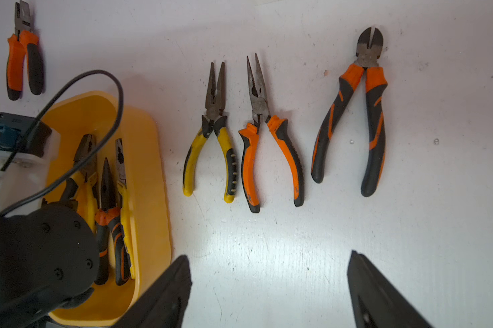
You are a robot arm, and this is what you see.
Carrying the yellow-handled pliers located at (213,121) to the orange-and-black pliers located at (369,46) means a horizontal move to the right in the frame.
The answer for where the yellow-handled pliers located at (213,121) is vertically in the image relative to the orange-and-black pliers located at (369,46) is down.
